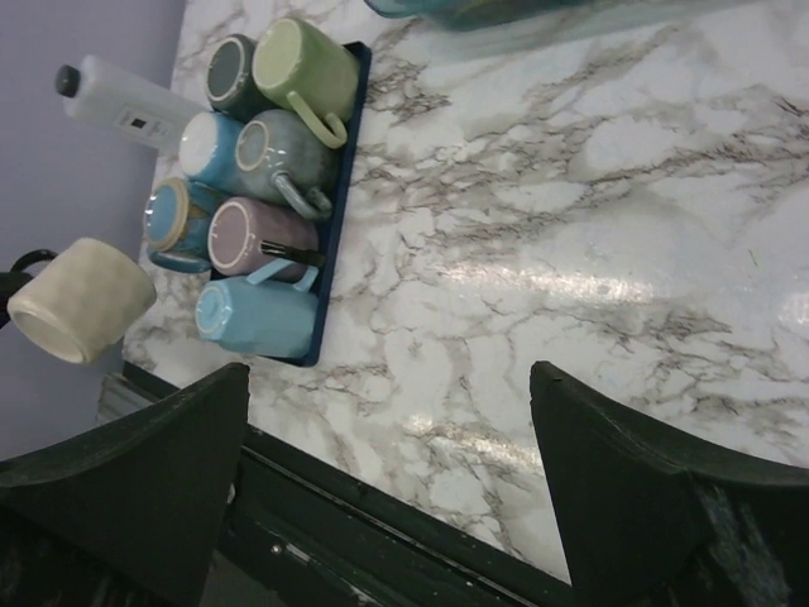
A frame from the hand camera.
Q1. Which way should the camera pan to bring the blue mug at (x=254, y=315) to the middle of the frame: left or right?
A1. Left.

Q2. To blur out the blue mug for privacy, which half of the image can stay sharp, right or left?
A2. Right.

